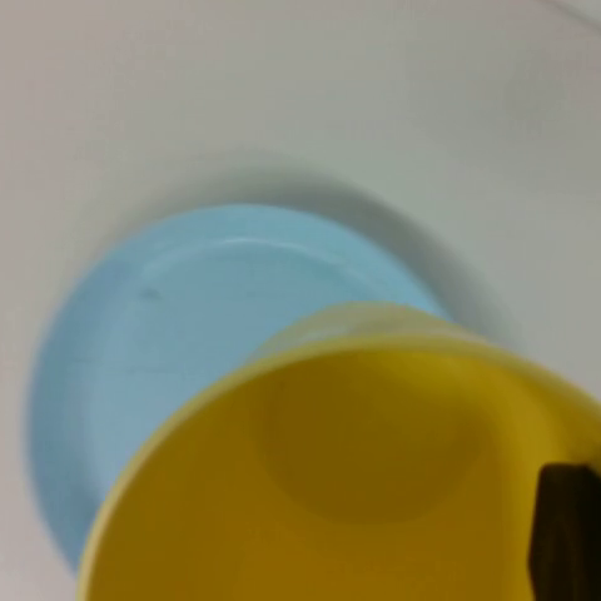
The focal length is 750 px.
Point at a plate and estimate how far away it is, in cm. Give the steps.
Position in the image: (168, 324)
Endpoints: (28, 451), (357, 233)
Span in the image = sqrt((357 - 28)^2 + (451 - 233)^2) = 395 px
Physical span ≈ 16.9 cm
Distance from the camera = focal length * physical span / span in the image = 750 * 16.9 / 395 = 32.1 cm
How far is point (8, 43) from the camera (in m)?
0.352
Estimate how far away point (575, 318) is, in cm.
31.7
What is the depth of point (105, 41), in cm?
34.7
